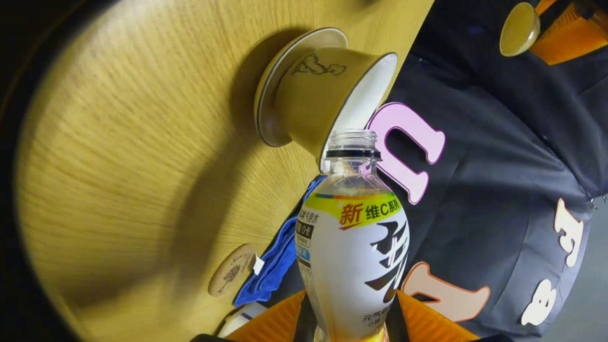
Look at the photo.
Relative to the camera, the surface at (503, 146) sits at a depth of 561 mm.
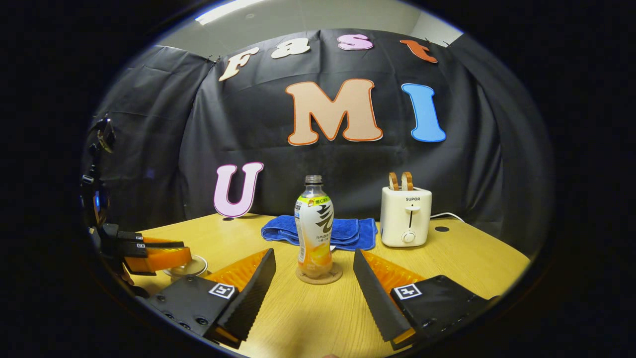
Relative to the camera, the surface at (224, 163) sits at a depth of 692 mm.
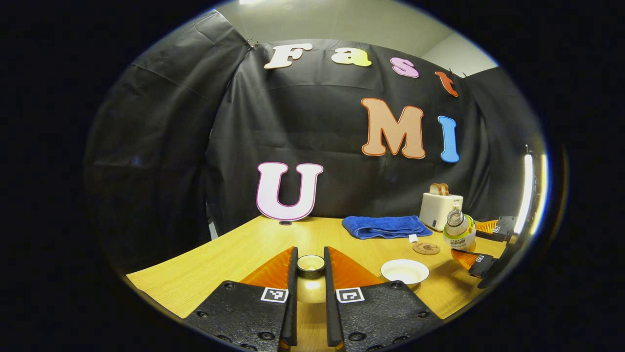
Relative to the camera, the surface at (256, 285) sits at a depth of 77 mm.
